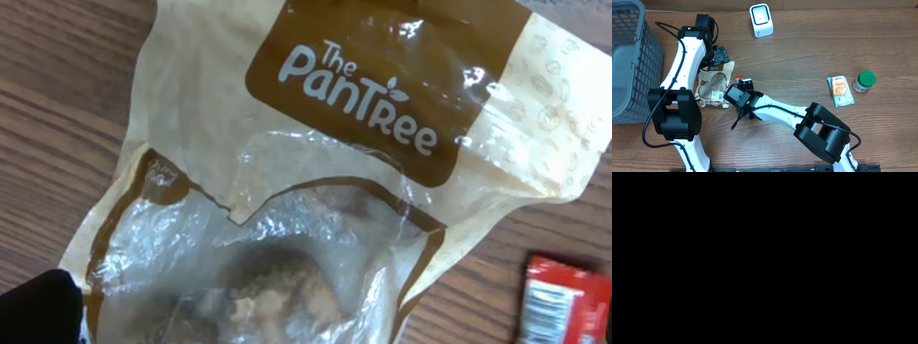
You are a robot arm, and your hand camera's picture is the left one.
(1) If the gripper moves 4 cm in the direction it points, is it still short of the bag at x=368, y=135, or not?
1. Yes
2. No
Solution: 1. Yes
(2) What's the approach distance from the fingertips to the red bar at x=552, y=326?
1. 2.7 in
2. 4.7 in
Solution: 1. 2.7 in
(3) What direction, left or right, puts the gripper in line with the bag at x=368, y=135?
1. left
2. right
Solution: 2. right
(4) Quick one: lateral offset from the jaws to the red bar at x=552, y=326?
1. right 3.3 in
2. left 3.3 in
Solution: 1. right 3.3 in
